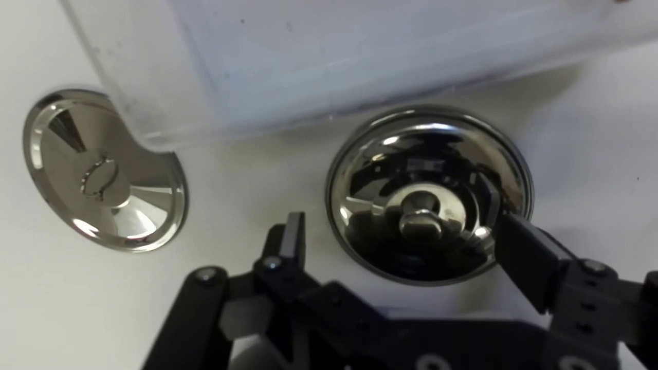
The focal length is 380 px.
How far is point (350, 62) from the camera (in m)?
0.16
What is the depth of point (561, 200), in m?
0.17
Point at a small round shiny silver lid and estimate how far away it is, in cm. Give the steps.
Location: (110, 185)
Opposite edges: (29, 111), (174, 234)
Size in pixels = √((174 − 29)² + (234 − 111)²) = 190 px
True size ≈ 10.5 cm
Depth = focal length × true size ÷ size in pixels = 380 × 10.5 ÷ 190 = 21.0 cm
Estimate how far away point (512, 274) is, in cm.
15.0
